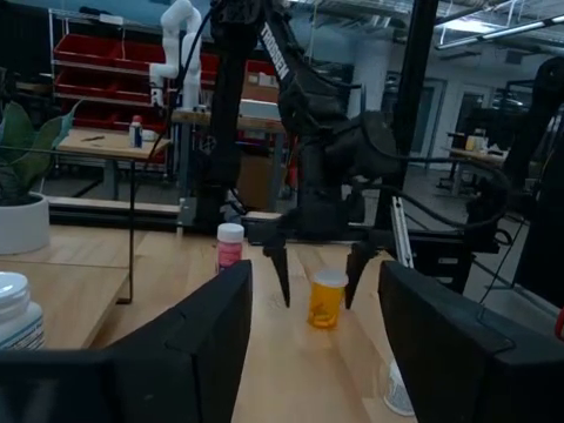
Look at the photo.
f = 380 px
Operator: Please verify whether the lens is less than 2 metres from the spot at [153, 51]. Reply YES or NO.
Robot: NO
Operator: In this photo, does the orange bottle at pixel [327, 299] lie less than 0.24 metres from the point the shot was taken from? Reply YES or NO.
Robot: NO
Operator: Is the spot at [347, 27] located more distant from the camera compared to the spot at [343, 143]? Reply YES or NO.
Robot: YES
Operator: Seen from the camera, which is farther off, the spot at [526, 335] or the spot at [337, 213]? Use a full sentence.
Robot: Between the spot at [526, 335] and the spot at [337, 213], the object deeper in the scene is the spot at [337, 213].
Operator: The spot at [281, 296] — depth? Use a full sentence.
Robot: The spot at [281, 296] has a depth from the camera of 0.545 metres.
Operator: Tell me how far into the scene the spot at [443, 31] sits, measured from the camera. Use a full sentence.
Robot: The spot at [443, 31] appears at a camera distance of 4.569 metres.
